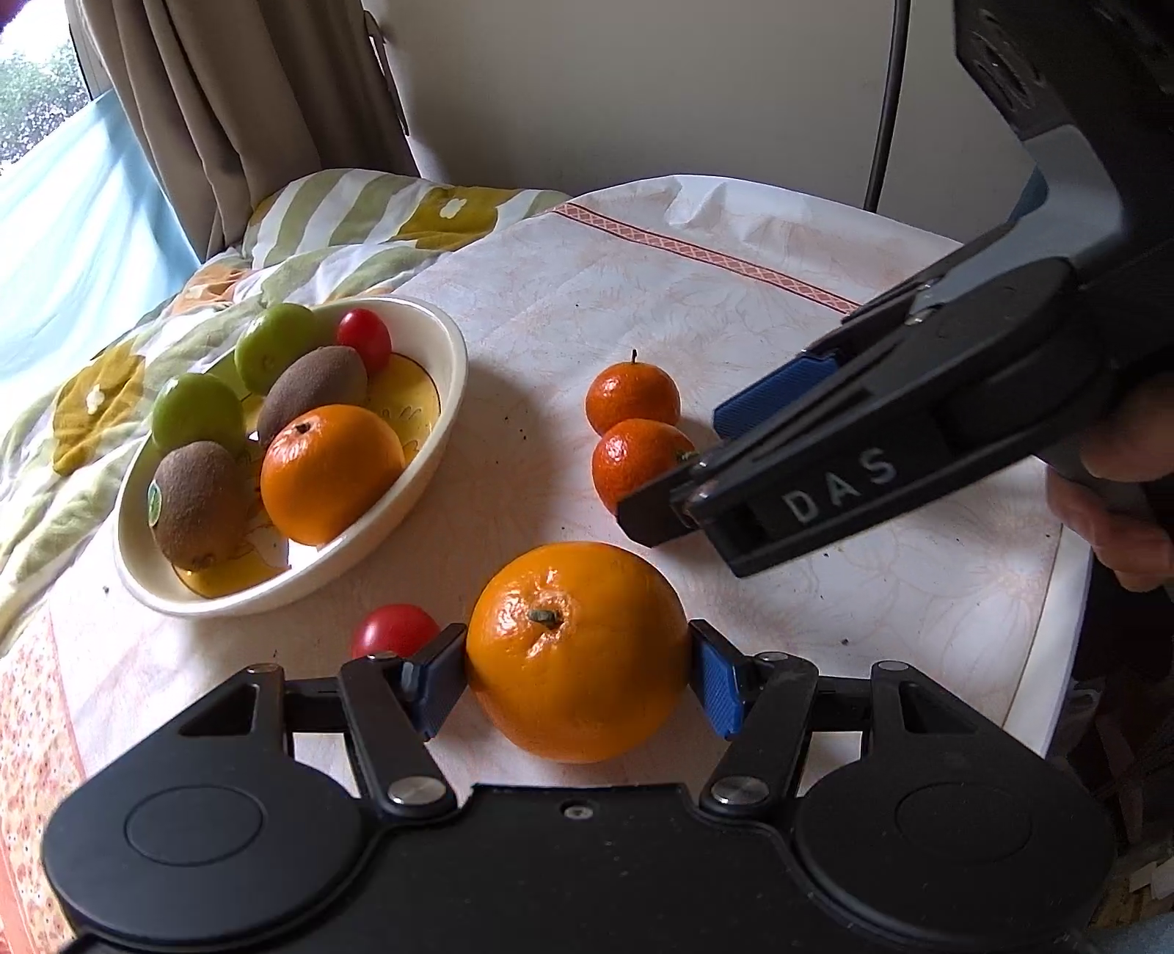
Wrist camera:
- In the OpenGL convention, where the camera looks down the negative z axis, which object has the more negative z value, the large glossy orange located at [577, 647] or the cherry tomato located at [360, 329]?
[1] the large glossy orange
[2] the cherry tomato
- [2]
- Looking at the front of a transparency of this image, is the cherry tomato located at [360, 329] on the right or left of the large glossy orange located at [577, 647]?
[1] right
[2] left
- [2]
- With left and right reversed by mistake, which of the cherry tomato located at [360, 329] or the large glossy orange located at [577, 647] would be picked as 'the one on the left'?
[1] the cherry tomato
[2] the large glossy orange
- [2]
